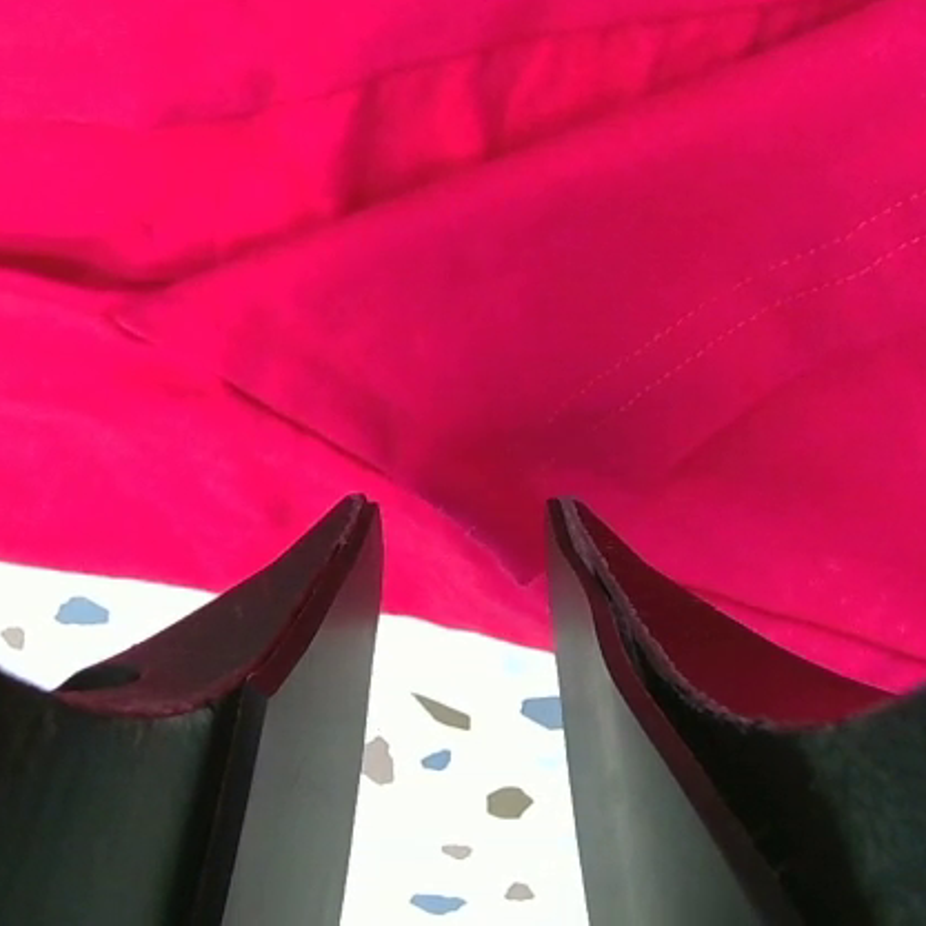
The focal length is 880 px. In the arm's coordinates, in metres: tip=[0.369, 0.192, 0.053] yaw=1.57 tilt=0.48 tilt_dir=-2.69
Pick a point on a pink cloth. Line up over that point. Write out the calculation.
Pink cloth: pixel (192, 203)
Spot straight below the gripper: (492, 438)
Error right in the image ≈ -0.060 m
Error up in the image ≈ 0.044 m
Image right, in the arm's axes = (cos(yaw), sin(yaw)) = (cos(1.57), sin(1.57)) = (0.001, 1.000)
Image up, in the arm's axes = (-sin(yaw), cos(yaw)) = (-1.000, 0.001)
Move = error right * image right + error up * image up = -0.060 * (0.001, 1.000) + 0.044 * (-1.000, 0.001) = (-0.044, -0.060) m
Target = tip + move = (0.369, 0.192) + (-0.044, -0.060) = (0.325, 0.132) m
Distance to move = sqrt((-0.044)^2 + (-0.060)^2) = 0.074 m
Lined up before moving (within 0.02 m)? 0.074 >= 0.02, so no
